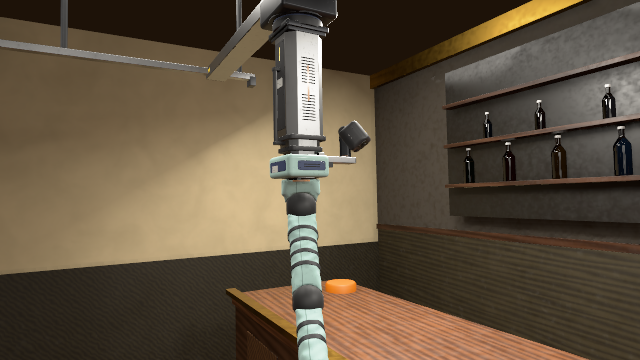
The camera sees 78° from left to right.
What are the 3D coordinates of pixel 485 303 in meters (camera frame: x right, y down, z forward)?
(1.426, 1.064, 3.438)

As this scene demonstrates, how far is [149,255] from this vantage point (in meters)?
3.558

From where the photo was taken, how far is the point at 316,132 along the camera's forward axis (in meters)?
1.431

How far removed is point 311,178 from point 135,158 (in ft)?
8.701

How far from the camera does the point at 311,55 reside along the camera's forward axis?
143.6 centimetres

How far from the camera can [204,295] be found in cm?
375.3

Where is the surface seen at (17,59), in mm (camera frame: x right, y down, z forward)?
(-2395, -954, 3161)

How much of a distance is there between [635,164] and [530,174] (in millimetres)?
657

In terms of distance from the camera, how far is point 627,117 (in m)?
2.308

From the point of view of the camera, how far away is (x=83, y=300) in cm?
328.2

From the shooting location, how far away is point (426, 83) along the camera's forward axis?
4.087m

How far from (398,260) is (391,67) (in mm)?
2160

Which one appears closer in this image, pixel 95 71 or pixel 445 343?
pixel 445 343

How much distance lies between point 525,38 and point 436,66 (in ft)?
3.103

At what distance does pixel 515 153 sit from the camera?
303.6 centimetres

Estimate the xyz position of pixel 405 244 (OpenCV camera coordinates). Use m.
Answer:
(0.929, 0.701, 4.336)

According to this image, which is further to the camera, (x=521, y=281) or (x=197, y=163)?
(x=197, y=163)

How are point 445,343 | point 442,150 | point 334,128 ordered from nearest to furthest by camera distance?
point 445,343
point 442,150
point 334,128

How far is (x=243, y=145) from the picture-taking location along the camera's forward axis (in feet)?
13.216

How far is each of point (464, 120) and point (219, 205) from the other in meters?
2.395

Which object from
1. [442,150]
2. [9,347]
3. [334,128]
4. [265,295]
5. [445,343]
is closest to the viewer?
[445,343]

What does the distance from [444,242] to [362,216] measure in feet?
3.644

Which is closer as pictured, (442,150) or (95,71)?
(95,71)
